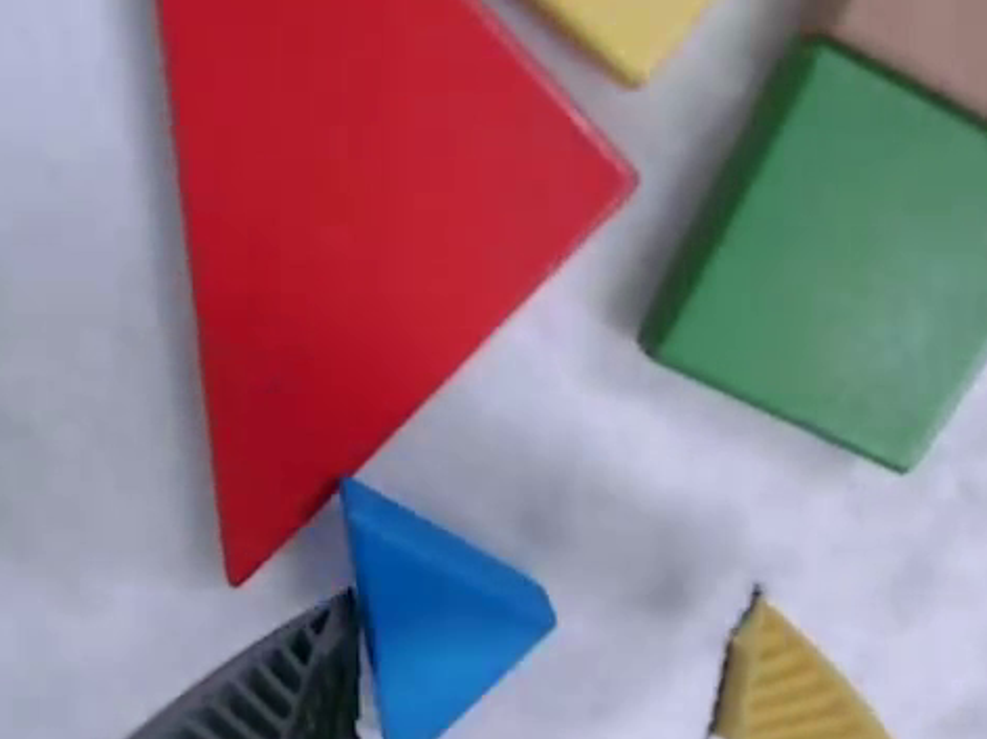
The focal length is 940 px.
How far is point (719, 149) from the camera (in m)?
0.108
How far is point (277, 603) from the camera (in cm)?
13.1
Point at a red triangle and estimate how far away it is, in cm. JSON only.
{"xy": [342, 212], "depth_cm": 10.2}
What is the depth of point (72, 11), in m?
0.103
